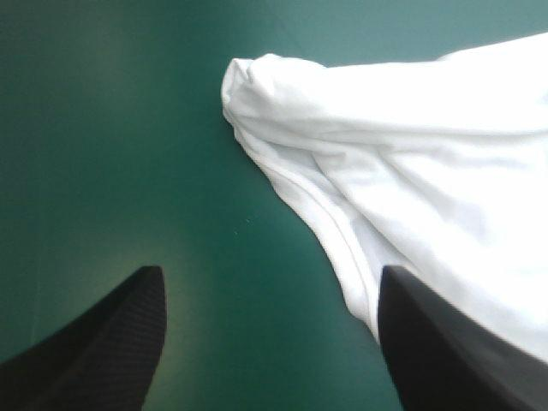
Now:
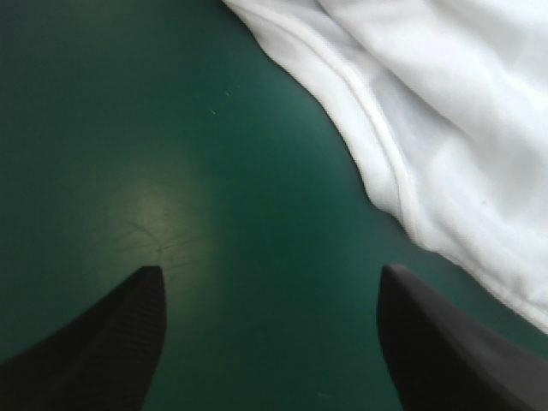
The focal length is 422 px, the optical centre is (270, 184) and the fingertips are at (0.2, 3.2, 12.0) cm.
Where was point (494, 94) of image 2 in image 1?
[434, 242]
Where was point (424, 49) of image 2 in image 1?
[388, 205]
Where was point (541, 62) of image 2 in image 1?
[466, 223]
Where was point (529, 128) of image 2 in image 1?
[458, 267]
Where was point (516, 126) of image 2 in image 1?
[449, 265]
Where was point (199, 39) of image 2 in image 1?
[231, 182]
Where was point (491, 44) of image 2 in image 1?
[432, 208]
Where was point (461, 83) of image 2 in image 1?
[412, 232]
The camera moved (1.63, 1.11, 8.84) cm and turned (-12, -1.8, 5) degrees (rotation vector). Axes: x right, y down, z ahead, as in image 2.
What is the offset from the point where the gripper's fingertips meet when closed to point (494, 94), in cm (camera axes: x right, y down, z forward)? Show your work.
Match in image 1: (434, 242)
Lens distortion: small
Without the rotation = (434, 242) rotated by (12, 1.8, -5) degrees = (450, 138)
Parallax in x = 450 - 494 = -44 px
Pixels from centre = 450 - 270 = 180 px
Depth = (focal length * move right - pixels from centre * move ahead) / parallax = (422 * 1.63 - 180 * 8.84) / (-44) = (687.86 - 1591.2) / (-44) = -903.34 / (-44) = 20.5 cm
Right of the camera ≈ 10.7 cm
Down from the camera ≈ -4.3 cm
Offset = (right, down, depth) - fingertips = (10.7, -4.3, 20.5) - (0.2, 3.2, 12.0) = (10.5, -7.5, 8.5) cm
If I closed now, would that point be between the fingertips? no
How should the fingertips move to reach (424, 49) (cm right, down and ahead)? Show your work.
Match in image 1: (388, 205)
Lens distortion: small
Without the rotation = (388, 205) rotated by (12, 1.8, -5) degrees = (402, 105)
Parallax in y = 105 - 49 = 56 px
Pixels from centre = 105 - 184 = -79 px
Depth = (focal length * move down - pixels from centre * move ahead) / parallax = (422 * 1.11 - (-79) * 8.84) / 56 = (468.42 - (-698.36)) / 56 = 1166.78 / 56 = 20.8 cm
Right of the camera ≈ 7.5 cm
Down from the camera ≈ -6.6 cm
Offset = (right, down, depth) - fingertips = (7.5, -6.6, 20.8) - (0.2, 3.2, 12.0) = (7.3, -9.8, 8.8) cm
If I closed now, would that point be between the fingertips? no
